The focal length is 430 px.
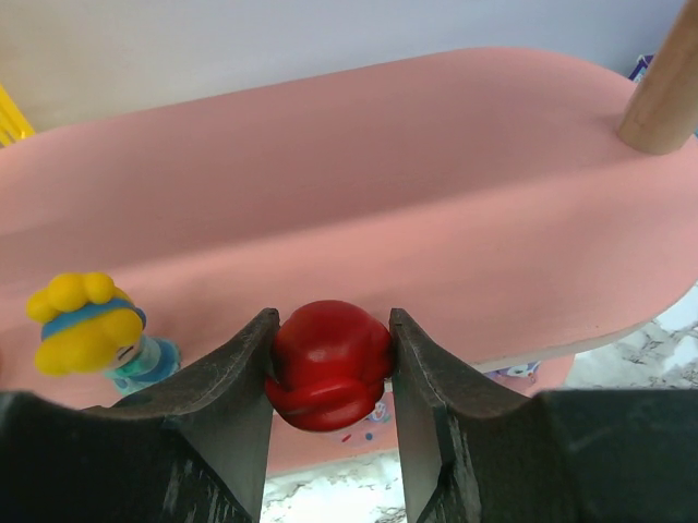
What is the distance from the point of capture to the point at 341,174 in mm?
204

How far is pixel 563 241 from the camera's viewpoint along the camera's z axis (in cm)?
17.4

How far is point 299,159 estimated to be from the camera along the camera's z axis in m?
0.211

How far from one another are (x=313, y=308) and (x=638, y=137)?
173 millimetres

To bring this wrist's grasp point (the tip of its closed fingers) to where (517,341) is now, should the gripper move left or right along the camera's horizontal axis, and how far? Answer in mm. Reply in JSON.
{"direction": "right", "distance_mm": 66}

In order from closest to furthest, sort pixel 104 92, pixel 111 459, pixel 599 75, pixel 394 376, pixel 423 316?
pixel 111 459
pixel 394 376
pixel 423 316
pixel 599 75
pixel 104 92

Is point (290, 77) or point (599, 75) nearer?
point (599, 75)

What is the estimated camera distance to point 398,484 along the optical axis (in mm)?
308

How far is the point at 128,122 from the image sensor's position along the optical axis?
23.8cm

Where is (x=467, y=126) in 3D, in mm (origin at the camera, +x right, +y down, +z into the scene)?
(58, -68, 213)

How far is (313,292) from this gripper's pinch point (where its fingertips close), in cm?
2.7

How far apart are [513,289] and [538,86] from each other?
12.3 cm

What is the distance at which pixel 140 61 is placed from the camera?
1.279 feet

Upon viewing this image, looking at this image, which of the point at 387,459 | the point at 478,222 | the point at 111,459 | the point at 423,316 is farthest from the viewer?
the point at 387,459

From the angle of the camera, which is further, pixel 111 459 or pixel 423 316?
pixel 423 316

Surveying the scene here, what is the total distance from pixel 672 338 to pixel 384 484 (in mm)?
258

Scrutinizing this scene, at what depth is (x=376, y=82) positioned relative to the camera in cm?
23.6

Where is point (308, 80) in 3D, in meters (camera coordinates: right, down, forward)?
(-0.025, -0.105, 0.243)

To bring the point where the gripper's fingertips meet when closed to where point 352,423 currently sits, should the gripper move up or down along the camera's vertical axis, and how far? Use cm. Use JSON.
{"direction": "down", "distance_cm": 2.0}

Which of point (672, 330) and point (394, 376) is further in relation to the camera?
point (672, 330)

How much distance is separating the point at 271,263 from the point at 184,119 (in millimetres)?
111

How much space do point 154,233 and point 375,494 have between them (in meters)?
0.237

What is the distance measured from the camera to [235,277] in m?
0.180

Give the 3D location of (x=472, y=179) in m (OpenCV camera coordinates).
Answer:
(0.055, -0.039, 0.196)

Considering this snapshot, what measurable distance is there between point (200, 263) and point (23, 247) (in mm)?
89

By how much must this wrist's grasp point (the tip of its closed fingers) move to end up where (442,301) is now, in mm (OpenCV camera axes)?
(41, -5, 17)

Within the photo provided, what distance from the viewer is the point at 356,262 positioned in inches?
7.04
